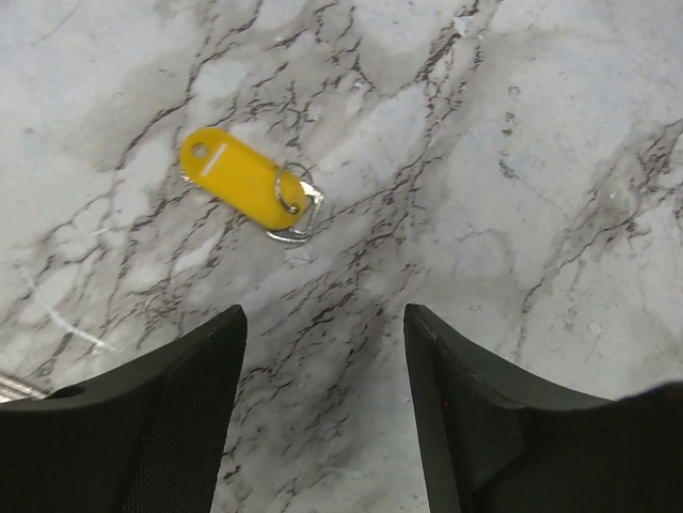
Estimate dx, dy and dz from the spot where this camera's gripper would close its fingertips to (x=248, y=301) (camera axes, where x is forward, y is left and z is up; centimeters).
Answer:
(0.6, 2.9, 0.4)

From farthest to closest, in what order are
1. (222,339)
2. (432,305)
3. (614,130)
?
(614,130)
(432,305)
(222,339)

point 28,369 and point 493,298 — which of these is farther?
point 493,298

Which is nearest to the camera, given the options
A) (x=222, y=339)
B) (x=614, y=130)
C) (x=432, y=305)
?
(x=222, y=339)

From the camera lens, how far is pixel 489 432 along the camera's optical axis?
6.5 cm

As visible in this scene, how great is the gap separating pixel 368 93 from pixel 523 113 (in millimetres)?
73

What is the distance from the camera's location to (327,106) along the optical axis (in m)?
0.165

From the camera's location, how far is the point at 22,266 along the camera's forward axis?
13.8cm

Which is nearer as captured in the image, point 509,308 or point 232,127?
point 232,127

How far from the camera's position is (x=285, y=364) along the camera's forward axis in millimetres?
158

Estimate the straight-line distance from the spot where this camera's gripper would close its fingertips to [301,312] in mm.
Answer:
14

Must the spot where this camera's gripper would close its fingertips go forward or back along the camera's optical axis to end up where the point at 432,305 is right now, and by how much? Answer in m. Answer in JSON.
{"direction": "forward", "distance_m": 0.024}

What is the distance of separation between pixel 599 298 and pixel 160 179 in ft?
0.641

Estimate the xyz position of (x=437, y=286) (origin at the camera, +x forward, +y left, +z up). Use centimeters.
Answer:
(17.4, -3.8, -1.0)

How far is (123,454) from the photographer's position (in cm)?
6.4

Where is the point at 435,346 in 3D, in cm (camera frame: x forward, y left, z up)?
(10.2, -2.2, -2.1)

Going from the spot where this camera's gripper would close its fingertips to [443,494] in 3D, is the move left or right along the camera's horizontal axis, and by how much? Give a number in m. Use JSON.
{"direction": "right", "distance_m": 0.030}

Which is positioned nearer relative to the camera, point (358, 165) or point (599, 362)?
point (358, 165)

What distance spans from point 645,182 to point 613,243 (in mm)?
36

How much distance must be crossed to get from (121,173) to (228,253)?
46 millimetres

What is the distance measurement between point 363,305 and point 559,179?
0.358 ft

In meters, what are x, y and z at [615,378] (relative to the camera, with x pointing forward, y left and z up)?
(0.194, -0.127, -0.055)

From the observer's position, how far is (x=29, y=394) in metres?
0.137

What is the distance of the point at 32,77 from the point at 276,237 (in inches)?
3.85

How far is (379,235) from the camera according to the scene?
16.8cm

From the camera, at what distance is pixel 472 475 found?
0.074 metres

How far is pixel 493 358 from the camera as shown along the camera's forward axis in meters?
0.094
